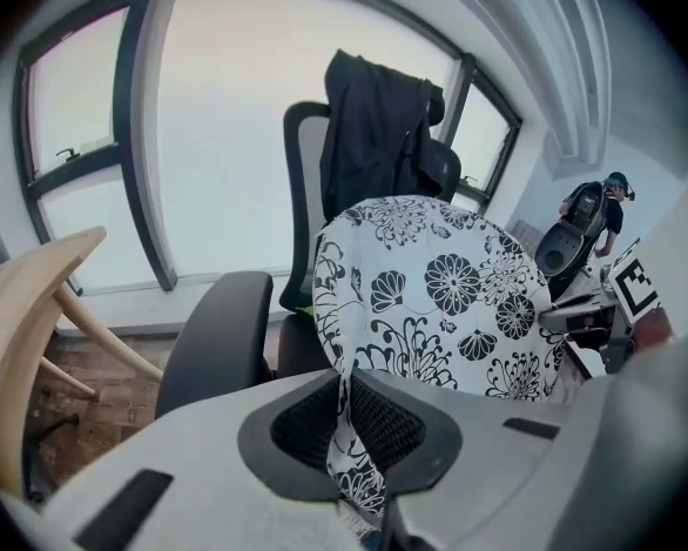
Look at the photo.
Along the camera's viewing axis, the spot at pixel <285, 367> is 331 millimetres out.
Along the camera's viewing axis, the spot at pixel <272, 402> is 64 millimetres out.
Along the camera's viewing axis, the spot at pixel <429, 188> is 427 millimetres out.
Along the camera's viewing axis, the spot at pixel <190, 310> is 690 millimetres out.
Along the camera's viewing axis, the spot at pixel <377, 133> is 349 millimetres out.
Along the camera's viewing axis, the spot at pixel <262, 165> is 669 millimetres out.
